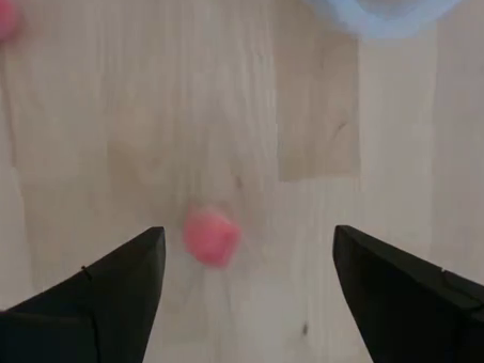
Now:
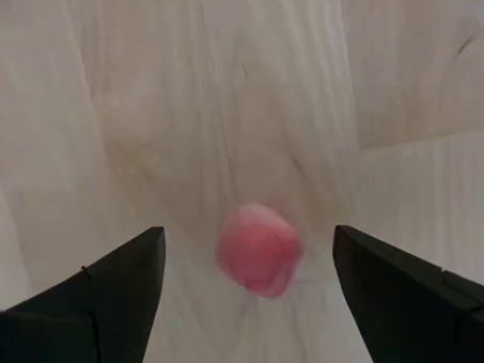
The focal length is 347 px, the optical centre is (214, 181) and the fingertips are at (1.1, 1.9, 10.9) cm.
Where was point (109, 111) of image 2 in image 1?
[115, 127]
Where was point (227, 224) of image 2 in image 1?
[190, 218]
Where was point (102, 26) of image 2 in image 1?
[120, 63]
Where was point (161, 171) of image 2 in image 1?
[147, 175]
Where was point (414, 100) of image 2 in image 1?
[311, 152]
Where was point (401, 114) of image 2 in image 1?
[304, 160]
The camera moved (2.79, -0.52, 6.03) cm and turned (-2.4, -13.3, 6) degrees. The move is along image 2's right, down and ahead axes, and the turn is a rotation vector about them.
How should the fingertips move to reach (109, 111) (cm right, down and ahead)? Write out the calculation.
Match in image 1: (115, 127)
Lens distortion: small
With the camera's turn undone = (115, 127) rotated by (2.4, 13.3, -6) degrees = (192, 121)
Disparity in x = 192 - 109 = 83 px
Pixels from centre = 192 - 214 = -22 px
Depth = (focal length * move right - pixels from centre * move ahead) / disparity = (347 * 2.79 - (-22) * 6.03) / 83 = (968.13 - (-132.66)) / 83 = 1100.79 / 83 = 13.3 cm
Right of the camera = (x - centre x) * depth / focal length = (109 - 214) * 13.3 / 347 = -4.0 cm
Down from the camera = (y - centre y) * depth / focal length = (111 - 181) * 13.3 / 347 = -2.7 cm
Offset = (right, down, depth) - fingertips = (-4.0, -2.7, 13.3) - (1.1, 1.9, 10.9) = (-5.1, -4.6, 2.4) cm
Between the fingers? no
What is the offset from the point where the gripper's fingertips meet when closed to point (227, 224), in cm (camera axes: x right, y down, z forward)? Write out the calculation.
Match in image 1: (190, 218)
Lens distortion: small
With the camera's turn undone = (190, 218) rotated by (2.4, 13.3, -6) degrees = (274, 202)
Disparity in x = 274 - 227 = 47 px
Pixels from centre = 274 - 214 = 60 px
Depth = (focal length * move right - pixels from centre * move ahead) / disparity = (347 * 2.79 - 60 * 6.03) / 47 = (968.13 - 361.8) / 47 = 606.33 / 47 = 12.9 cm
Right of the camera = (x - centre x) * depth / focal length = (227 - 214) * 12.9 / 347 = 0.5 cm
Down from the camera = (y - centre y) * depth / focal length = (224 - 181) * 12.9 / 347 = 1.6 cm
Offset = (right, down, depth) - fingertips = (0.5, 1.6, 12.9) - (1.1, 1.9, 10.9) = (-0.6, -0.3, 2.0) cm
Between the fingers? no
